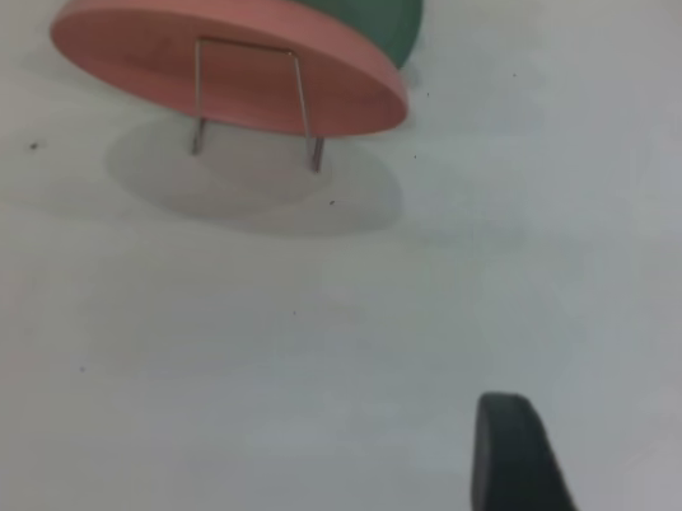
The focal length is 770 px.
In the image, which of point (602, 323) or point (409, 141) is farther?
point (409, 141)

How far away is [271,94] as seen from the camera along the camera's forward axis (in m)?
0.504

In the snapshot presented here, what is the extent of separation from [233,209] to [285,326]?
9.4 centimetres

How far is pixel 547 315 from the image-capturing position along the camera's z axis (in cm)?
48.0

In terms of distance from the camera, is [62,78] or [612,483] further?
[62,78]

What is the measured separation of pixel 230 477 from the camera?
1.376ft

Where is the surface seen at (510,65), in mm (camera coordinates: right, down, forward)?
(128, -144, 591)

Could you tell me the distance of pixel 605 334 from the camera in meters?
0.475

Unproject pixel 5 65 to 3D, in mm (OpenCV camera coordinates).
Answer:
(-247, -140, 572)

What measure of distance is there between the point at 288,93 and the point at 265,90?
17 millimetres

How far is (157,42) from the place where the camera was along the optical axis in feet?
1.490

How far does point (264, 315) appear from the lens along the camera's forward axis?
471 mm

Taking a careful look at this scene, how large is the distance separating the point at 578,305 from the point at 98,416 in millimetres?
293

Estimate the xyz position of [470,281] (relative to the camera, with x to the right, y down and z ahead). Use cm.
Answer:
(8.2, 1.7, 49.1)

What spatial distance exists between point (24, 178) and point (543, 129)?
0.361 metres

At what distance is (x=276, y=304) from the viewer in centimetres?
47.6

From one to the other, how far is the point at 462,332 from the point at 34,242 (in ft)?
0.903

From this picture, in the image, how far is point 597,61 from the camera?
1.955ft

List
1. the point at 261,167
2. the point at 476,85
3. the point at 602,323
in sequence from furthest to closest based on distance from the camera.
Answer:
1. the point at 476,85
2. the point at 261,167
3. the point at 602,323

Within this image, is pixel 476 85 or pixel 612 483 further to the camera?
pixel 476 85

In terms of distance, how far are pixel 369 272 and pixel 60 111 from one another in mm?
253

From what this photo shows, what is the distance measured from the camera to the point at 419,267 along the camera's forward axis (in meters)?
0.494

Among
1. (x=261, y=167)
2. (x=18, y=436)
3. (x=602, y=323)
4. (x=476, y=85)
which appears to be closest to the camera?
(x=18, y=436)
